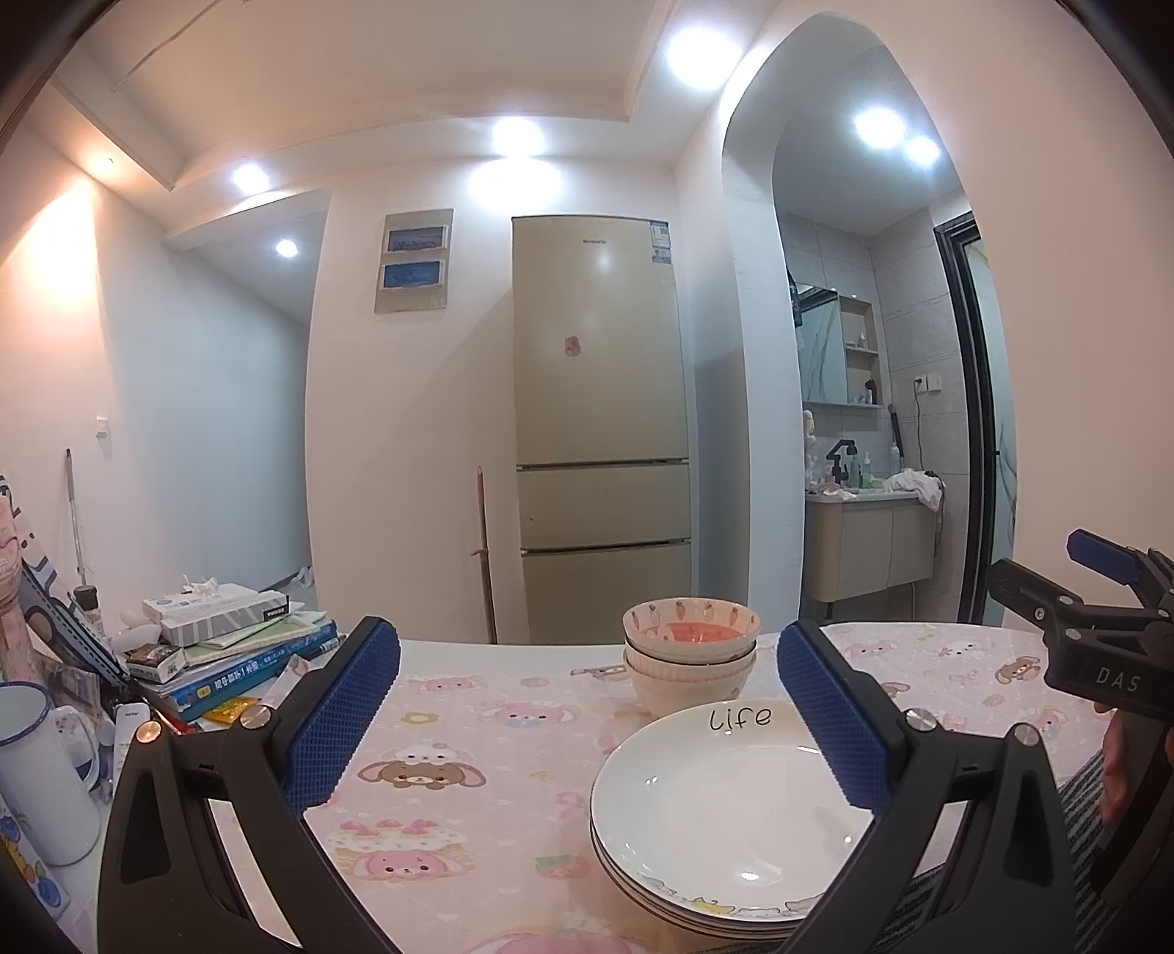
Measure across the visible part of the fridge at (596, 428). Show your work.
Actual size ≈ 51.4 cm
Opposite edges: (517, 432), (686, 425)
Size in the image = √((686 - 517)² + (432 - 425)²) = 169 px
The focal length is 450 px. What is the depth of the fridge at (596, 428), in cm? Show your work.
Depth = focal length × actual size / size in the image = 450 × 51.4 / 169 = 136.9 cm
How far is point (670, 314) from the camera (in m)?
1.343
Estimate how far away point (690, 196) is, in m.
1.707
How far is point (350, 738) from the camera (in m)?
0.074
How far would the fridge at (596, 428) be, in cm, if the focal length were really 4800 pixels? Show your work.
Depth = focal length × actual size / size in the image = 4800 × 51.4 / 169 = 1459.9 cm
